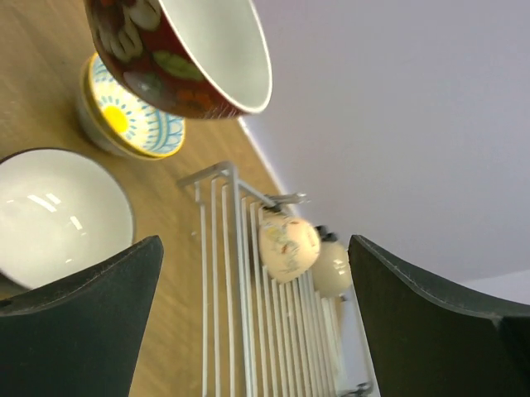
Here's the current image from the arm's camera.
Does the distance from the fingertips to the red bowl seen at 192,57, in a straight line, come to at most 0.2 metres?
=> yes
In the camera's frame, what displacement brings the cream bowl seen at 67,218 to where the red bowl seen at 192,57 is? Give left/right, up/down and forward/back. Answer in m.
=> 0.139 metres to the right, 0.075 metres up, 0.140 metres back
